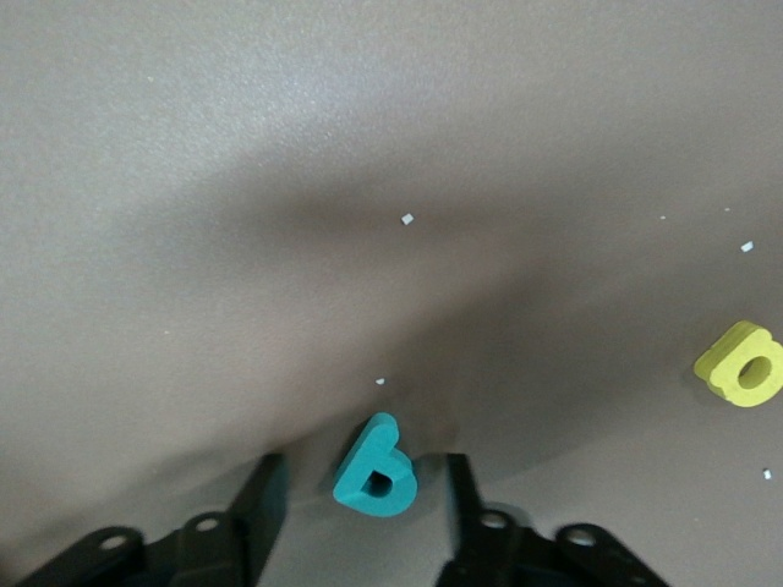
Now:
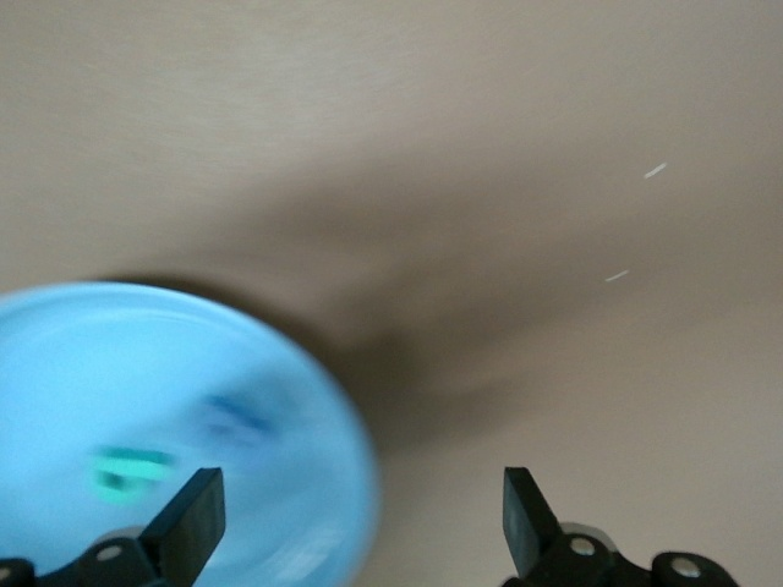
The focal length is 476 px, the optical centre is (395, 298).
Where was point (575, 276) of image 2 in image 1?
[326, 382]
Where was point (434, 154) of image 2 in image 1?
[39, 223]
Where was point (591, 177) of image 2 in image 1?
[315, 232]
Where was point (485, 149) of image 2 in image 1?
[121, 207]
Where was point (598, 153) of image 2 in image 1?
[318, 193]
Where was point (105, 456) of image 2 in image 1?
out of view
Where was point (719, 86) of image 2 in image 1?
[505, 66]
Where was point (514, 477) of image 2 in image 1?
on the gripper
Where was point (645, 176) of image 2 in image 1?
[408, 221]
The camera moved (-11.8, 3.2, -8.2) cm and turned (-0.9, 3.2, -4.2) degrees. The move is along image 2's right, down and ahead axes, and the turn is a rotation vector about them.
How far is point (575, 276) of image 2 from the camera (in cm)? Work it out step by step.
Same point in image 1: (326, 382)
Lens distortion: small
With the camera's turn undone = (326, 382) rotated by (0.9, -3.2, 4.2) degrees = (293, 369)
Shift in x = 293 - 575 = -282 px
Pixels from centre = 293 - 395 = -102 px
Depth = (focal length * move right - pixels from centre * move ahead) / shift = (476 * (-11.8) - (-102) * (-8.2)) / (-282) = (-5616.8 - 836.4) / (-282) = -6453.2 / (-282) = 22.9 cm
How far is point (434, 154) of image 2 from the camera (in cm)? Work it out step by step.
Same point in image 1: (39, 223)
Lens distortion: small
With the camera's turn undone = (39, 223) rotated by (0.9, -3.2, 4.2) degrees = (2, 184)
Shift in x = 2 - 434 = -432 px
Pixels from centre = 2 - 395 = -393 px
Depth = (focal length * move right - pixels from centre * move ahead) / shift = (476 * (-11.8) - (-393) * (-8.2)) / (-432) = (-5616.8 - 3222.6) / (-432) = -8839.4 / (-432) = 20.5 cm
